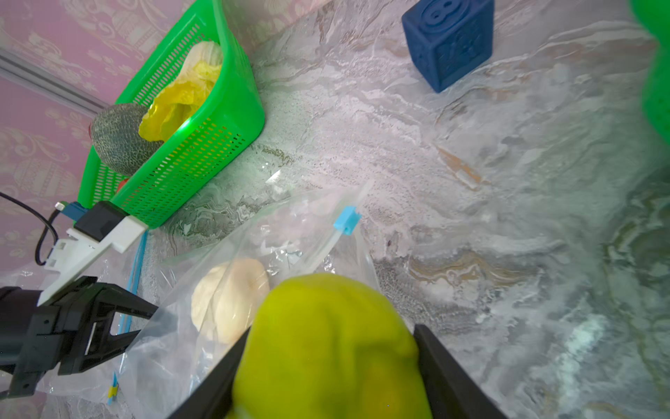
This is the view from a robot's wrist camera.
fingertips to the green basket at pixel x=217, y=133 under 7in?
No.

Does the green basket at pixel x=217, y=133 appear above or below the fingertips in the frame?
Above.

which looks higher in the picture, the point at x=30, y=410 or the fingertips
The fingertips.

